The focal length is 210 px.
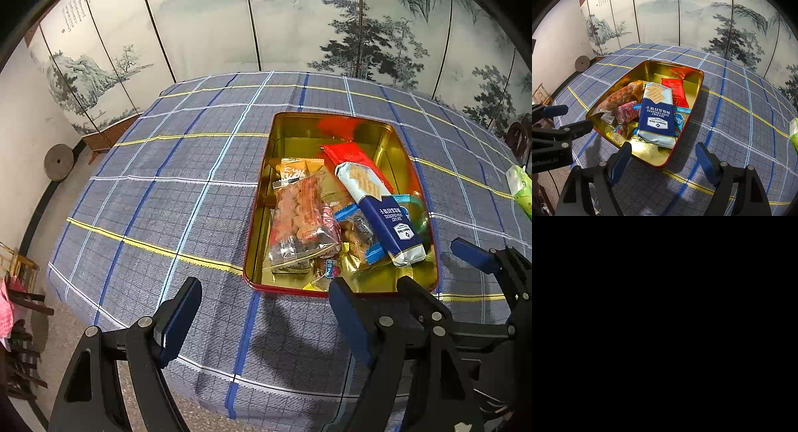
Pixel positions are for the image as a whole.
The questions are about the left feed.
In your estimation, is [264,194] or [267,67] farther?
[267,67]

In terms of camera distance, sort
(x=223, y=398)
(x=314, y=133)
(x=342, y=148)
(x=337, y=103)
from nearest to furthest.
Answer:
1. (x=223, y=398)
2. (x=342, y=148)
3. (x=314, y=133)
4. (x=337, y=103)

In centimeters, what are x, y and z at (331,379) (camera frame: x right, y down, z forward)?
(6.1, 14.2, 14.2)

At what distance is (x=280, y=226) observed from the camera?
6.45 inches

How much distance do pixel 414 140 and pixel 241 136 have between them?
0.315 m

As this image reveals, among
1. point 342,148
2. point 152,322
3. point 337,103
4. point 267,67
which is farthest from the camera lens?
point 267,67

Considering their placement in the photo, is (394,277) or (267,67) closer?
(394,277)

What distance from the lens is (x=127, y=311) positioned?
192mm

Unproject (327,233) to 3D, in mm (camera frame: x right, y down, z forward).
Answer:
(45, 5, 141)

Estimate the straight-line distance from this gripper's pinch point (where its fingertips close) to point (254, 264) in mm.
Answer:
44

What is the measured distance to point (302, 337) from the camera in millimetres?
168

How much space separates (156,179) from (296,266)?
25.9cm

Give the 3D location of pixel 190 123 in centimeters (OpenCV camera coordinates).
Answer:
(-15.3, -20.9, 36.2)

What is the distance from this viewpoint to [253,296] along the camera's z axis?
0.193 m

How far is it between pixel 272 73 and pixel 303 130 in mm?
345

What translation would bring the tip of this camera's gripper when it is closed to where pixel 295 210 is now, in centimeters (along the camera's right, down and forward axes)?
(2.5, -4.7, 3.4)

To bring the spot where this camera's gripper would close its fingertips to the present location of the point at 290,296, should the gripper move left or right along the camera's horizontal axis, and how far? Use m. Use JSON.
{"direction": "right", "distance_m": 0.025}

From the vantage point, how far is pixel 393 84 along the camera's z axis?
69.2cm

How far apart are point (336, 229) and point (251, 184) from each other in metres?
0.131

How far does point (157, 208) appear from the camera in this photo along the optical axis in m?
0.260

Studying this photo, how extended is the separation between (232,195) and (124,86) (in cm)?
146.6

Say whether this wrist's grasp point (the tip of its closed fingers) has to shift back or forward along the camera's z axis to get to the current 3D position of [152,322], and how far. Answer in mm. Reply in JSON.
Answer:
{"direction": "back", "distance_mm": 59}

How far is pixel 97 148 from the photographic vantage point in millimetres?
1447

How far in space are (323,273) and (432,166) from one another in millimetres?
283

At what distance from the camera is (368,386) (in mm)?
42

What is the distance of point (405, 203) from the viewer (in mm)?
197
